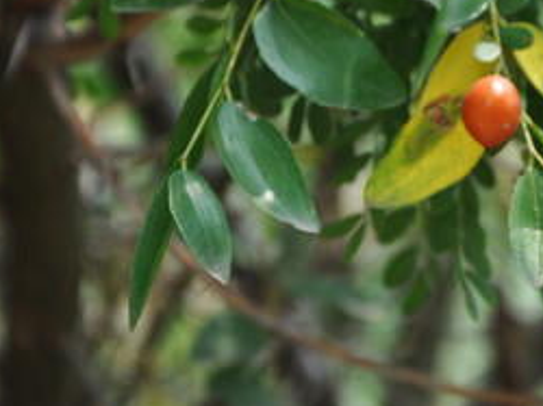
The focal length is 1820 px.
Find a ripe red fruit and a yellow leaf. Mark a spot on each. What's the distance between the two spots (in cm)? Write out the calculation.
Ripe red fruit: pixel (491, 109), depth: about 39.3 cm
Yellow leaf: pixel (433, 131), depth: about 41.8 cm
Offset in the image plane: about 1.4 cm
Depth offset = 41.8 - 39.3 = 2.5 cm
Total distance = sqrt(offset in the image plane^2 + depth offset^2) = sqrt(1.4^2 + 2.5^2) = 2.9 cm
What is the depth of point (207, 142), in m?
0.42
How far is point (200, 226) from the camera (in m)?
0.40
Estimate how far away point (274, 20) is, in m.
0.42
